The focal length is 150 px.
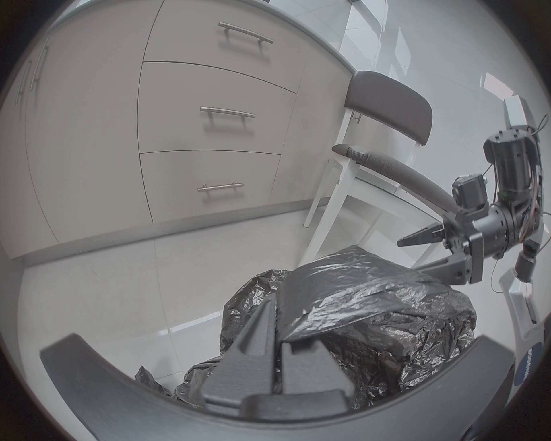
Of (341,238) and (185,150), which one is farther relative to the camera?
(341,238)

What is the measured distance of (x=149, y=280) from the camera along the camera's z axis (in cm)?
35.2

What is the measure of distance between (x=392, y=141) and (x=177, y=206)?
1.26 meters

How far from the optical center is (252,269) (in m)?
0.50

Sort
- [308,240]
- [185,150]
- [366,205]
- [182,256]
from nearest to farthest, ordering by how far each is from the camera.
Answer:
1. [185,150]
2. [182,256]
3. [308,240]
4. [366,205]

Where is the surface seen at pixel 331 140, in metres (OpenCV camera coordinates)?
(0.267, -0.386, 0.631)

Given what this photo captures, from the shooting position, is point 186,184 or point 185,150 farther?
point 186,184

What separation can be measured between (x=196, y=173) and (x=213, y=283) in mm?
336

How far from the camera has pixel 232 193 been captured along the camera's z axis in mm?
516

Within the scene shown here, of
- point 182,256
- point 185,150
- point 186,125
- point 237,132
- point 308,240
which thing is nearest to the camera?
point 186,125

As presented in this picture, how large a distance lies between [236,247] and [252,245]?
64 mm

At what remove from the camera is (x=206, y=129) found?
0.34 metres

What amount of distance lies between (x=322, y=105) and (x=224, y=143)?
16.23 inches

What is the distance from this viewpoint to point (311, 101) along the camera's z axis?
44.5 centimetres

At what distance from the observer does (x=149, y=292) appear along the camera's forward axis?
0.32m

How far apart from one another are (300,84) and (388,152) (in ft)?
2.69

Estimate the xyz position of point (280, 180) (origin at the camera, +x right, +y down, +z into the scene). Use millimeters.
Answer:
(23, -171, 611)

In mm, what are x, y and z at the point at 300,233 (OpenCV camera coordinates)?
(122, 62, 728)

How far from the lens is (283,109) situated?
41.7 cm

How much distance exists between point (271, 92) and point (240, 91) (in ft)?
0.33

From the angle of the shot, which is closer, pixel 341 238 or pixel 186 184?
pixel 186 184

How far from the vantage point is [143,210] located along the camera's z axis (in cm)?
35.3

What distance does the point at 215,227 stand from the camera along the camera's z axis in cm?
62.0
